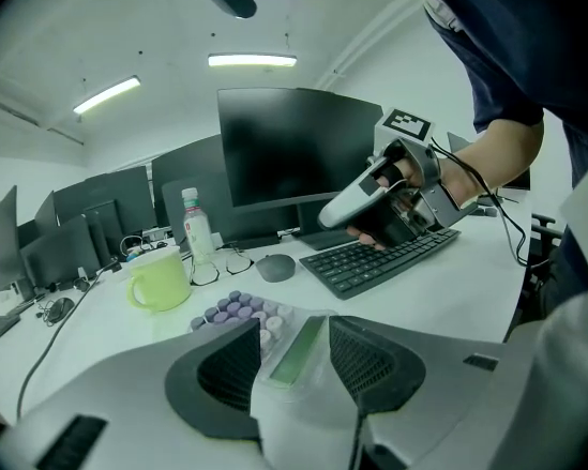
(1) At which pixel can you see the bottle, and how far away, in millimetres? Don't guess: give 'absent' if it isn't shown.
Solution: (197, 223), 379 millimetres
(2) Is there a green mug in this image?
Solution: Yes.
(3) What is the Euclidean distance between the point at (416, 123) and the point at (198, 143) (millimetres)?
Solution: Roughly 776 millimetres.
